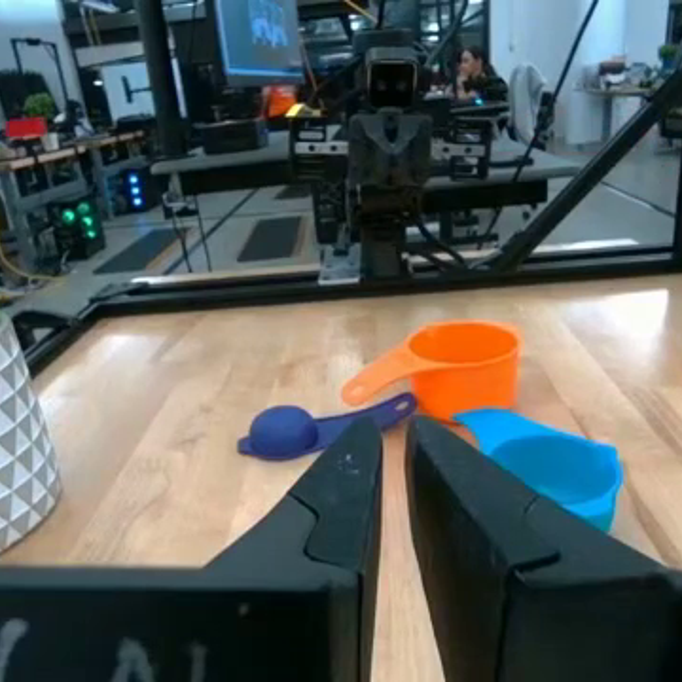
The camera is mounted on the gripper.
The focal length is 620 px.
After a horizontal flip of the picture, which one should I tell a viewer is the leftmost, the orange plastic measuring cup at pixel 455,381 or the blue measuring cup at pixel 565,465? the blue measuring cup
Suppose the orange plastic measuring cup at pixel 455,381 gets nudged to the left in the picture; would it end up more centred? yes
